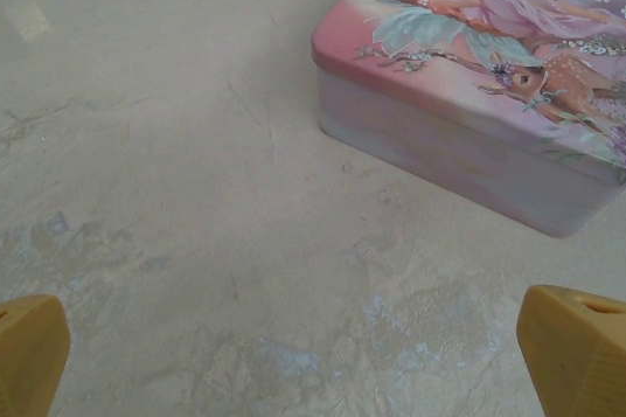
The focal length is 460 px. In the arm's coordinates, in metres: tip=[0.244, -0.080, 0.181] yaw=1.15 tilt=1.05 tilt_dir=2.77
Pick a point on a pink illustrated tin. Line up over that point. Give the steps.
Pink illustrated tin: pixel (489, 55)
Spot straight below the gripper: (314, 391)
Offset right in the image ≈ 0.100 m
Offset up in the image ≈ 0.147 m
Image right, in the arm's axes = (cos(yaw), sin(yaw)) = (cos(1.15), sin(1.15)) = (0.408, 0.913)
Image up, in the arm's axes = (-sin(yaw), cos(yaw)) = (-0.913, 0.408)
Move = offset right × image right + offset up × image up = 0.100 × (0.408, 0.913) + 0.147 × (-0.913, 0.408) = (-0.093, 0.151) m
Target = tip + move = (0.244, -0.080) + (-0.093, 0.151) = (0.151, 0.071) m
Distance to move = √((-0.093)² + 0.151²) = 0.177 m
Already lined up (within 0.02 m)? 0.177 ≥ 0.02, so no
